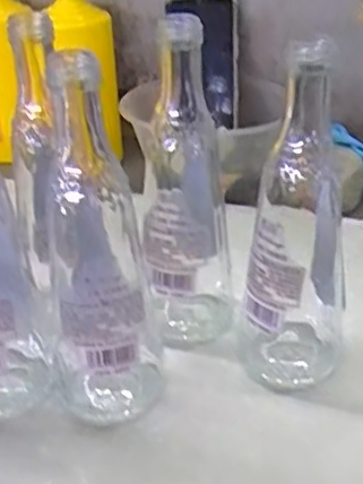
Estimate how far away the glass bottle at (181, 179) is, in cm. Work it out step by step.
Opposite edges: (166, 14), (194, 343)
Physical size ≈ 21.2 cm
Size in pixels = √((194 - 166)² + (343 - 14)²) = 330 px
Focal length ≈ 690 px
Distance from the camera = focal length × physical size / size in pixels = 690 × 21.2 / 330 = 44.3 cm
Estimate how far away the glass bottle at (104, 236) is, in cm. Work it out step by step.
Opposite edges: (89, 50), (111, 424)
Physical size ≈ 20.9 cm
Size in pixels = √((111 - 89)² + (424 - 50)²) = 375 px
Distance from the camera = focal length × physical size / size in pixels = 690 × 20.9 / 375 = 38.5 cm
